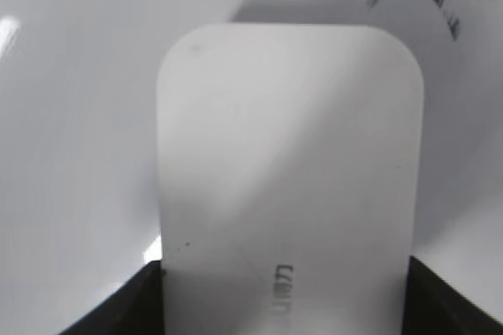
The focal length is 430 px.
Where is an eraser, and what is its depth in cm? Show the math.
Pixel: (288, 176)
Endpoints: (160, 223), (412, 223)
Size in pixels = 412 - 160 = 252 px
Real size ~ 5.8 cm
Depth = focal length * real size / size in pixels = 430 * 5.8 / 252 = 9.9 cm
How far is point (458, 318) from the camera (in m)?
0.09
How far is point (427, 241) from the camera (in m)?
0.16
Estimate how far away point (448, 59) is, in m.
0.15
